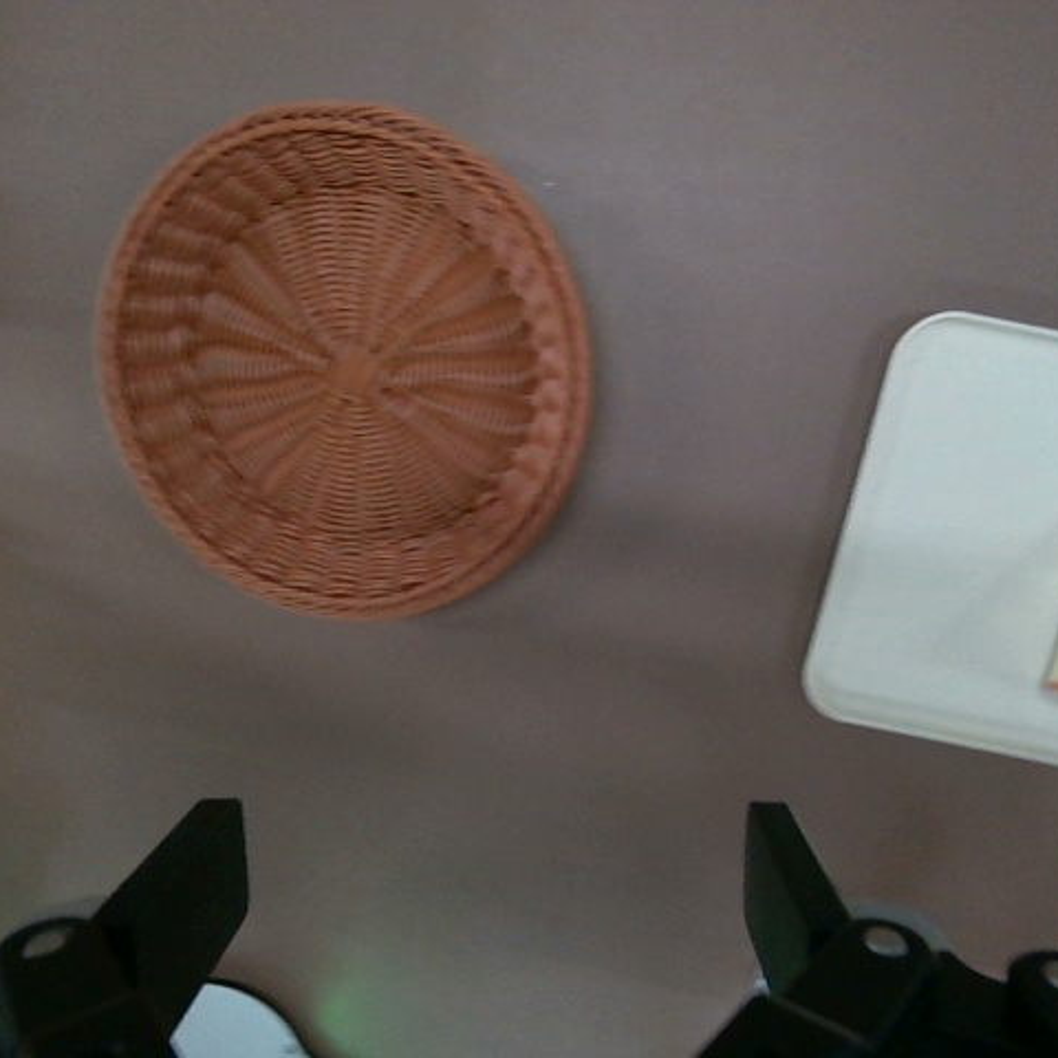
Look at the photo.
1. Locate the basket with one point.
344,353
